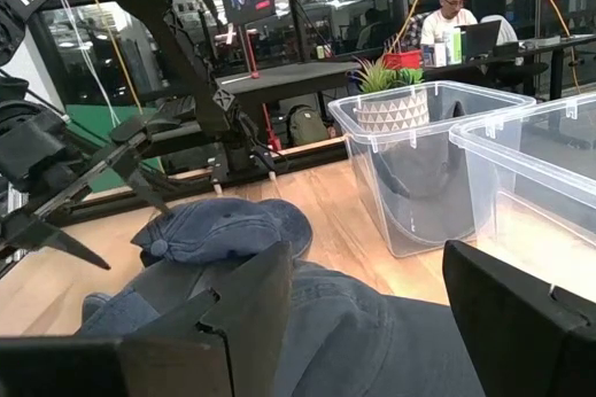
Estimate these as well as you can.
Query: In gripper-forward terms, how far away is the bin at (412,162) from the tips? A rough figure will do.
Result: 11 in.
Query: is the bin at (412,162) left of the jaws
Result: No.
